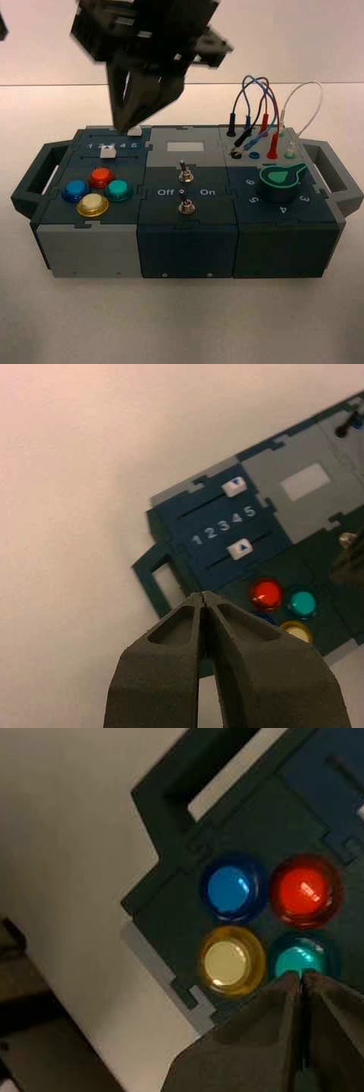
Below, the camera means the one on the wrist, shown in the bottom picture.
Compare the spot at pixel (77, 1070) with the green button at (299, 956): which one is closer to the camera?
the green button at (299, 956)
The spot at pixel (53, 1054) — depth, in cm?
52.4 centimetres
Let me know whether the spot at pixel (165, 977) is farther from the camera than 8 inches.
yes
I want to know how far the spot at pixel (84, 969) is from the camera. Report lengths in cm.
36.7 centimetres
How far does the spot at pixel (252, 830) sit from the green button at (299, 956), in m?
0.064 metres
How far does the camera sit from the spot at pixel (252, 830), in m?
0.230 metres
